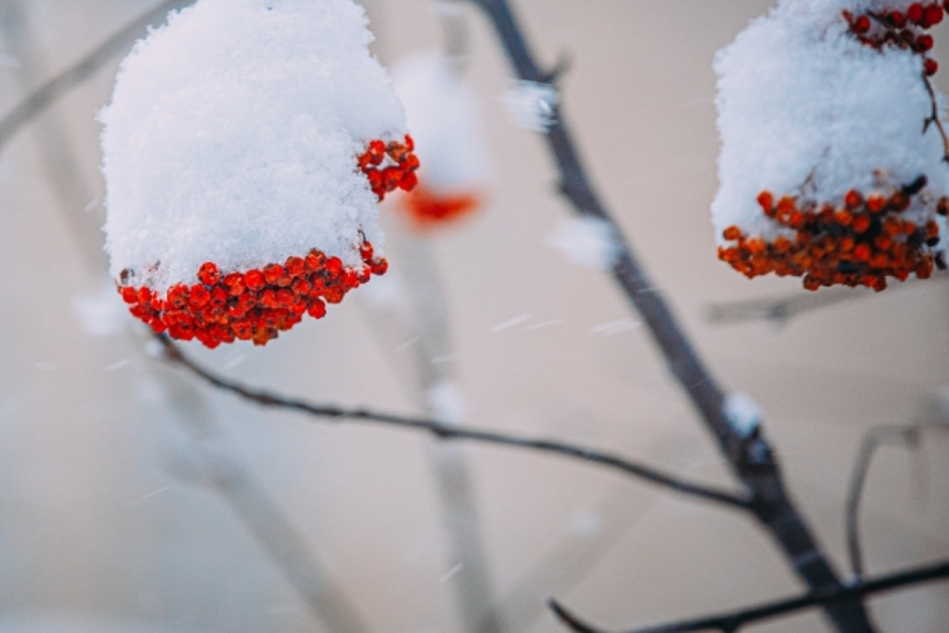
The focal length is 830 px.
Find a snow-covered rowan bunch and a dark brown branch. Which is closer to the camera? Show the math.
Snow-covered rowan bunch: at (250, 160), depth ≈ 27.2 cm
Dark brown branch: at (445, 431), depth ≈ 34.2 cm
Comparison: 27.2 < 34.2
Closer to the camera: snow-covered rowan bunch
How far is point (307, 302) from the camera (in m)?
0.284
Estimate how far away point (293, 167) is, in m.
0.271
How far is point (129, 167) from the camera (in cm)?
28.4
